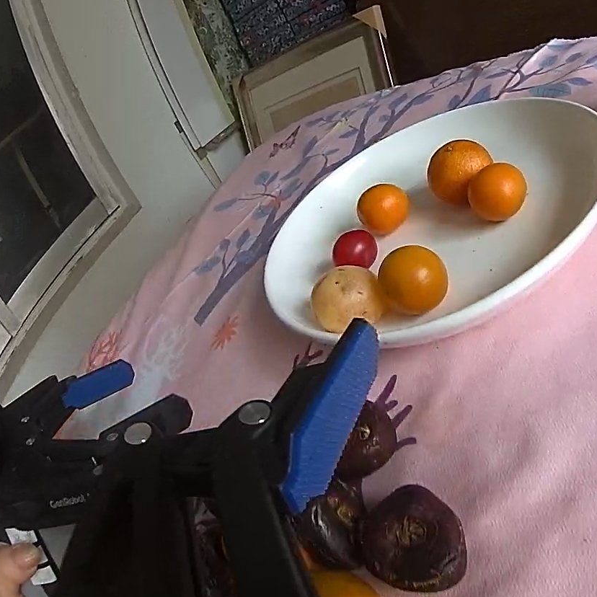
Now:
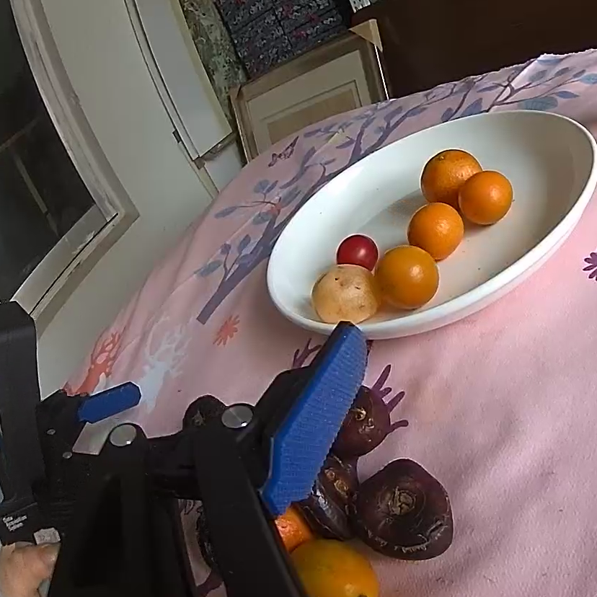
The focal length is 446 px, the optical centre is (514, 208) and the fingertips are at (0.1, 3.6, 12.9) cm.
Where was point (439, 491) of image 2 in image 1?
[452, 520]
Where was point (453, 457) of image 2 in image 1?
[466, 480]
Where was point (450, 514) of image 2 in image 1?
[464, 544]
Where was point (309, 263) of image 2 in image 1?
[308, 262]
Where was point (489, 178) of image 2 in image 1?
[500, 171]
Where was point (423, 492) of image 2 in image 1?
[435, 521]
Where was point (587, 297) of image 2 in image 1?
out of view
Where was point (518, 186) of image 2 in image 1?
[531, 179]
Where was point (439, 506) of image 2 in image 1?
[452, 538]
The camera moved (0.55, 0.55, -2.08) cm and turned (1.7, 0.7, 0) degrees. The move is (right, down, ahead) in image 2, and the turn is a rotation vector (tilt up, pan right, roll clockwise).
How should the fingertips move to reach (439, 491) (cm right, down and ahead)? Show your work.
Match in image 1: (452, 520)
Lens distortion: too large to triangulate
Depth by eye: about 15.1 cm
Right of the camera: about -3.0 cm
Down from the camera: about 11.4 cm
From the fingertips = (right, down, depth) - fingertips = (-3.0, 11.4, 15.1) - (0.1, 3.6, 12.9) = (-3.1, 7.8, 2.2) cm
Between the fingers? no
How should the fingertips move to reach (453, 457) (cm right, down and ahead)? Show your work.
Match in image 1: (466, 480)
Lens distortion: too large to triangulate
Depth by eye: about 17.6 cm
Right of the camera: about -2.7 cm
Down from the camera: about 11.1 cm
From the fingertips = (right, down, depth) - fingertips = (-2.7, 11.1, 17.6) - (0.1, 3.6, 12.9) = (-2.8, 7.5, 4.7) cm
Between the fingers? no
